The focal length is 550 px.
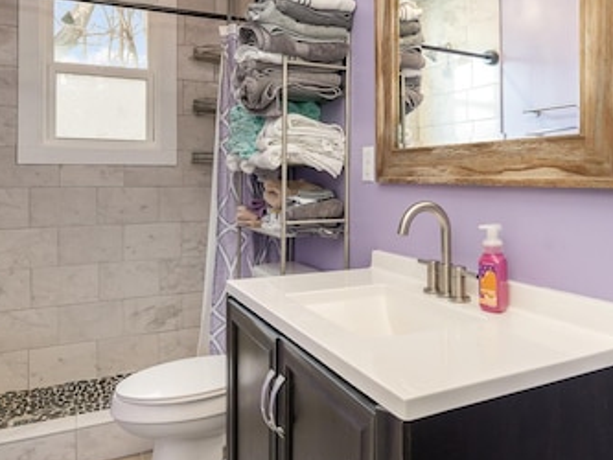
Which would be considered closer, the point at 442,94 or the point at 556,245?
the point at 556,245

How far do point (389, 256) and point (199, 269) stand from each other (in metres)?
2.00

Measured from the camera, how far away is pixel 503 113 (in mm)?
1165

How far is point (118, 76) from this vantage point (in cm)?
320

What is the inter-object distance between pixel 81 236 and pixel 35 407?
849 mm

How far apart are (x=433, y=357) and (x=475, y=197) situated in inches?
20.9

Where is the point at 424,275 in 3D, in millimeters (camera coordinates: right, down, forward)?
(323, 118, 1468)

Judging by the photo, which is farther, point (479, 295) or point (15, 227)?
point (15, 227)

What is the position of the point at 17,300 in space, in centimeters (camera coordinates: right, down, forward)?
(-145, 34, 312)

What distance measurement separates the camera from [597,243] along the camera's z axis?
3.14 feet

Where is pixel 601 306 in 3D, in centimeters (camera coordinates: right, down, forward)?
(54, 14, 95)

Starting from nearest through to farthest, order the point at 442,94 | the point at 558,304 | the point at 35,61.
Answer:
the point at 558,304, the point at 442,94, the point at 35,61

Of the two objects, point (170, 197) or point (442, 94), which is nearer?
point (442, 94)

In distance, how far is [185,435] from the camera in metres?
2.04

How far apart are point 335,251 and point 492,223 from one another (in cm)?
89

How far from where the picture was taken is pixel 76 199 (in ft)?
10.4

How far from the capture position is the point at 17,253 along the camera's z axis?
3095 mm

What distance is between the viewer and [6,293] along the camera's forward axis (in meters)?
3.10

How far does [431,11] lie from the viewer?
1400 millimetres

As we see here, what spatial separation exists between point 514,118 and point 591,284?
0.39m

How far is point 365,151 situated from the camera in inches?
70.2

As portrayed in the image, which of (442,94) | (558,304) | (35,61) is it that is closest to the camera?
(558,304)

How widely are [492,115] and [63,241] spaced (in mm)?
2621
